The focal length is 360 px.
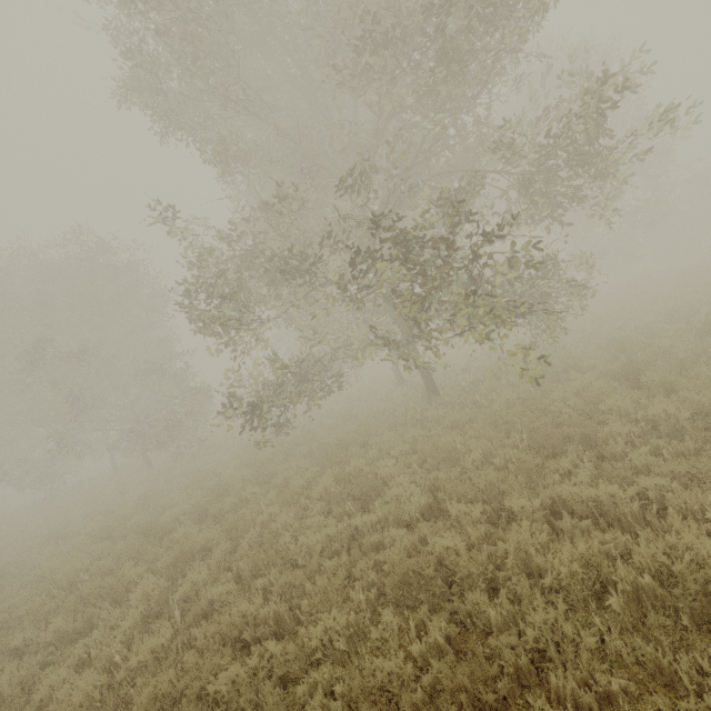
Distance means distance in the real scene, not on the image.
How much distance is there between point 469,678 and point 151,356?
87.5ft

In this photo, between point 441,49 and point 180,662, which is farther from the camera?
point 441,49

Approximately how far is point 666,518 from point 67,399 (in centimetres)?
2190

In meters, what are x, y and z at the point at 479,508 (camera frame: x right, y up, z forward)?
(1.86, -2.29, 5.34)

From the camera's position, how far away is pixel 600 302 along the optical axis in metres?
21.0

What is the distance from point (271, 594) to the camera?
526 cm

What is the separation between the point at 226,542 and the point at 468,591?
566 centimetres

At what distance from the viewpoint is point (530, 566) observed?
13.1 ft

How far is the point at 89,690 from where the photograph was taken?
13.9ft

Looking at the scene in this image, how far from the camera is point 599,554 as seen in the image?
362 centimetres

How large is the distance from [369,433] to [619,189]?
10.1 meters

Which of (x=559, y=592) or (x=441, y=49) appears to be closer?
(x=559, y=592)

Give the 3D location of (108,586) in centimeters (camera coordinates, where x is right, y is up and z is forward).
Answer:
(-486, -454, 700)

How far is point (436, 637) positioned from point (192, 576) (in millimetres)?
4437

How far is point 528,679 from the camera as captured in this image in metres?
3.12

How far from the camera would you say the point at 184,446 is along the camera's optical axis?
67.8 feet

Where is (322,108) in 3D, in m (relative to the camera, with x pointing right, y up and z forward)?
(-1.17, 8.85, 12.73)

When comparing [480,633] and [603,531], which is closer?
[480,633]

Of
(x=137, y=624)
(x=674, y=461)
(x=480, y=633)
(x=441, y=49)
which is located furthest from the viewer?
(x=441, y=49)

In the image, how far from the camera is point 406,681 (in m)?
3.29

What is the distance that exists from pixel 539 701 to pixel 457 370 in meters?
14.7

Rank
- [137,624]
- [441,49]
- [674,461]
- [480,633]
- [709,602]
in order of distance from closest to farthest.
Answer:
[709,602]
[480,633]
[674,461]
[137,624]
[441,49]

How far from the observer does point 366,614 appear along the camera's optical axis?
4.39 metres
